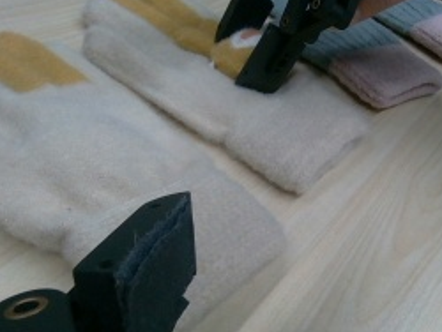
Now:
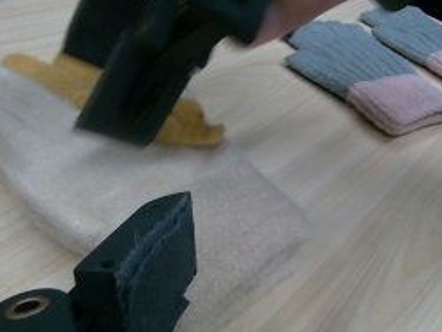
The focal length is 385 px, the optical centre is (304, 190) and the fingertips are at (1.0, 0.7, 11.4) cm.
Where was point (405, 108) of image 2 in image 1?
[391, 80]
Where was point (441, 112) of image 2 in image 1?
[427, 83]
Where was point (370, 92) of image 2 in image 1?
[354, 64]
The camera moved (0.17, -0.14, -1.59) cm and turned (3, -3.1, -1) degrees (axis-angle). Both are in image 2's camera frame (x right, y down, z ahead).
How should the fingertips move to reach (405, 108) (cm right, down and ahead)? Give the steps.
Same point in image 1: (391, 80)
Lens distortion: small
Corrected for the turn = (391, 80) rotated by (-3, 3.1, 1) degrees = (414, 102)
Disparity in x = 414 - 405 = 9 px, too small to triangulate
Depth: about 27.5 cm
Right of the camera = (x - centre x) * depth / focal length = (405 - 304) * 27.5 / 385 = 7.2 cm
Down from the camera = (y - centre y) * depth / focal length = (108 - 190) * 27.5 / 385 = -5.9 cm
From the fingertips = (right, down, depth) - fingertips = (7.2, -5.9, 27.5) - (1.0, 0.7, 11.4) = (6.2, -6.6, 16.1) cm
Between the fingers? no
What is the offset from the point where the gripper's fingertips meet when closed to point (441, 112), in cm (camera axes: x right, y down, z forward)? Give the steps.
Same point in image 1: (427, 83)
Lens distortion: small
Corrected for the turn = (427, 83) rotated by (-3, 3.1, 1) degrees = (450, 105)
Disparity in x = 450 - 441 = 9 px, too small to triangulate
Depth: about 29.0 cm
Right of the camera = (x - centre x) * depth / focal length = (441 - 304) * 29.0 / 385 = 10.3 cm
Down from the camera = (y - centre y) * depth / focal length = (112 - 190) * 29.0 / 385 = -5.9 cm
From the fingertips = (right, down, depth) - fingertips = (10.3, -5.9, 29.0) - (1.0, 0.7, 11.4) = (9.3, -6.6, 17.6) cm
Between the fingers? no
